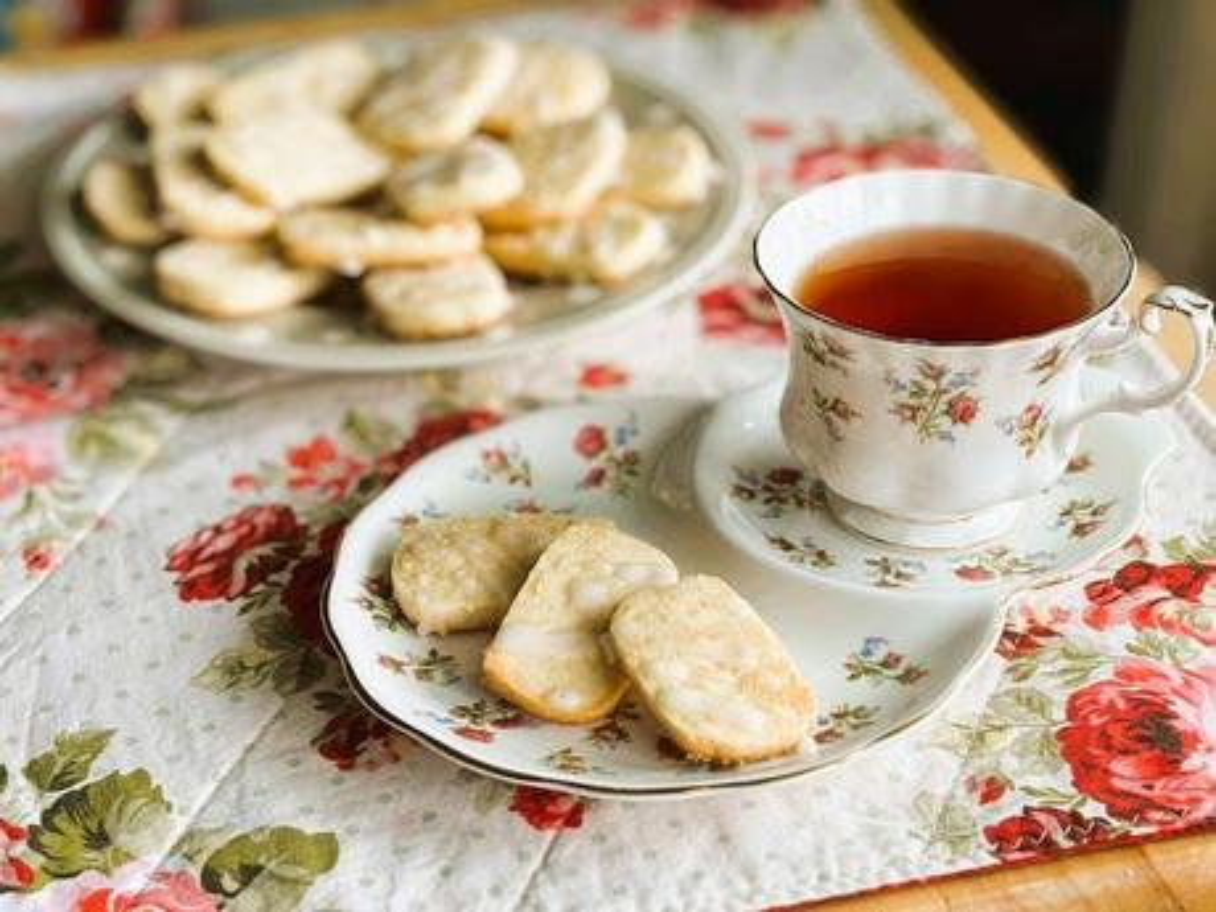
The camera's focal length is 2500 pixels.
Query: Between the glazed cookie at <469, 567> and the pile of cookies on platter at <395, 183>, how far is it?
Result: 8.3 in
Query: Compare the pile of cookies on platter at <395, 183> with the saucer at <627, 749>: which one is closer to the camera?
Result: the saucer
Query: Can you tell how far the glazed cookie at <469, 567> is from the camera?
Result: 26.1 in
